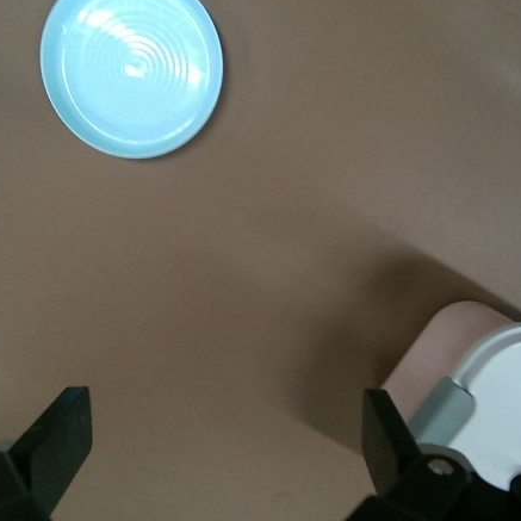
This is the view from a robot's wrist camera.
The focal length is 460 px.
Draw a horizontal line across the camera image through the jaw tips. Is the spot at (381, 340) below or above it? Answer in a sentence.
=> The spot at (381, 340) appears above the jaw tips in the camera image.
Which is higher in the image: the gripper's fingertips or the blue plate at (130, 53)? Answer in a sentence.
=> In the image, the blue plate at (130, 53) appears higher than the gripper's fingertips.
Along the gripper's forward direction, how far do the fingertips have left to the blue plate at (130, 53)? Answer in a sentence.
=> For the fingertips to be even with the blue plate at (130, 53), the arm must advance 33.3cm.
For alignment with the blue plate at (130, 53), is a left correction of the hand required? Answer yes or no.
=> yes
